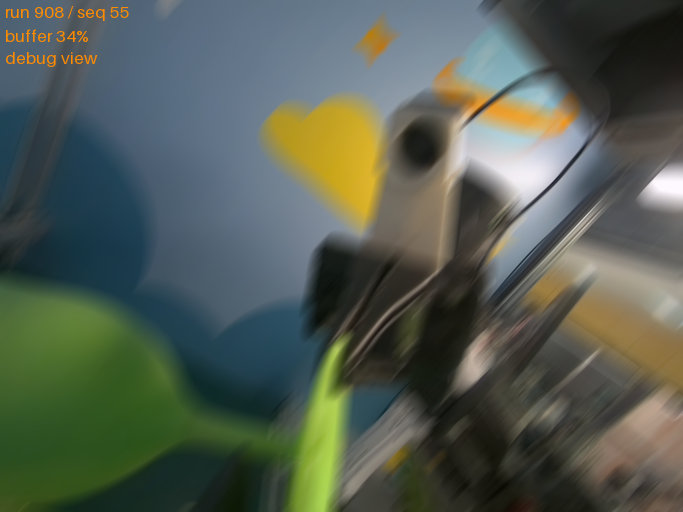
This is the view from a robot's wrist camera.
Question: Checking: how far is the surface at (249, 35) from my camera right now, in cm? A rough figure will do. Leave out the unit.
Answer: 58

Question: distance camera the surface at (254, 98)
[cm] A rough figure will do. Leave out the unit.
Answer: 61

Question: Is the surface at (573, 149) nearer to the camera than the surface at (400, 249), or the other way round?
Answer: surface at (400, 249)

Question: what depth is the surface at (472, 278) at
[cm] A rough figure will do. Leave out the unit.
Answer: 17

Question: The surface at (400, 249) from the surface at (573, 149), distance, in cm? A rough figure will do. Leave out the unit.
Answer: 74

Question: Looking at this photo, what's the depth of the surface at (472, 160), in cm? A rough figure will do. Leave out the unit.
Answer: 69

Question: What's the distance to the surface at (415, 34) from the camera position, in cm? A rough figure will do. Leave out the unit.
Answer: 61

